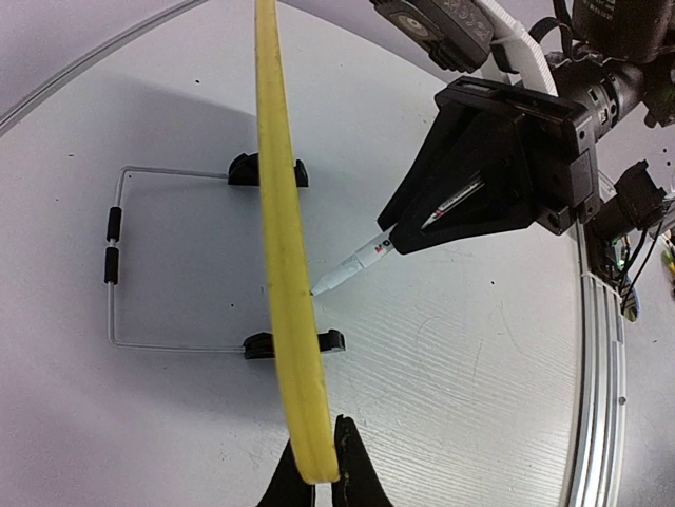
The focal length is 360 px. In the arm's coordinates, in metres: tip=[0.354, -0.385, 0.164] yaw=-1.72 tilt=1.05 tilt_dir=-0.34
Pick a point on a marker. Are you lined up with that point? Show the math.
Marker: pixel (378, 247)
Going straight down, the gripper lands at: (259, 441)
Error right in the picture ~ 0.036 m
Error up in the picture ~ 0.089 m
Picture right, in the arm's axes = (cos(yaw), sin(yaw)) = (cos(-1.72), sin(-1.72)) = (-0.149, -0.989)
Picture up, in the arm's axes = (-sin(yaw), cos(yaw)) = (0.989, -0.149)
Move = error right * picture right + error up * picture up = 0.036 * (-0.149, -0.989) + 0.089 * (0.989, -0.149) = (0.083, -0.049) m
Goal = tip + move = (0.354, -0.385) + (0.083, -0.049) = (0.437, -0.434) m
Distance to move = sqrt(0.083**2 + (-0.049)**2) = 0.096 m
Lined up (within 0.02 m)? 0.096 >= 0.02, so no
